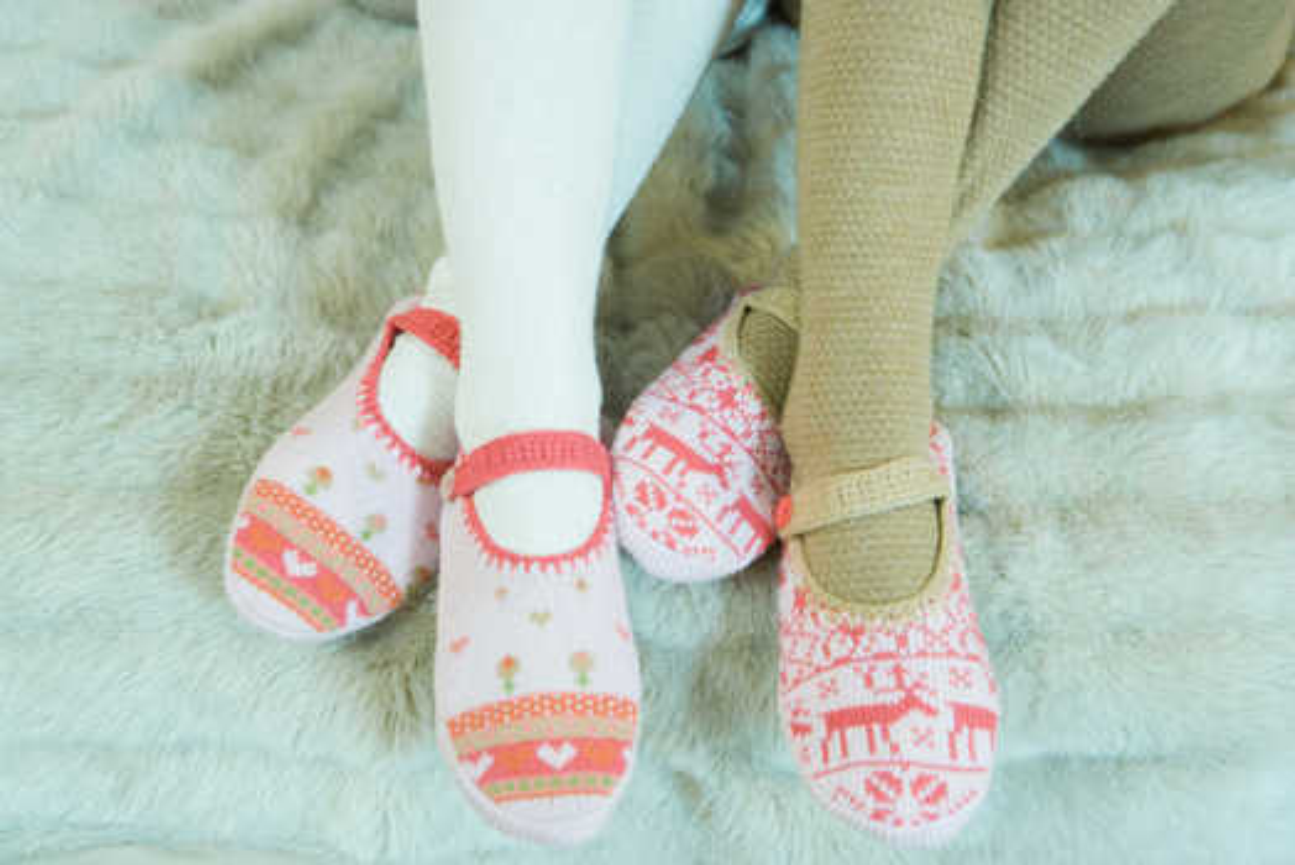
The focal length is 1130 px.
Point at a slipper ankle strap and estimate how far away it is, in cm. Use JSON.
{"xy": [861, 495], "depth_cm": 51.6}
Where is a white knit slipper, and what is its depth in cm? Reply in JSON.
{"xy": [888, 670], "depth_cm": 49.1}
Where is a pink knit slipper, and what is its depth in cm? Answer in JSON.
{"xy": [535, 656], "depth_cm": 49.4}
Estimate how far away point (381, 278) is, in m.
0.692
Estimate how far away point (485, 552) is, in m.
0.518
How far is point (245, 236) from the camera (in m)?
0.689
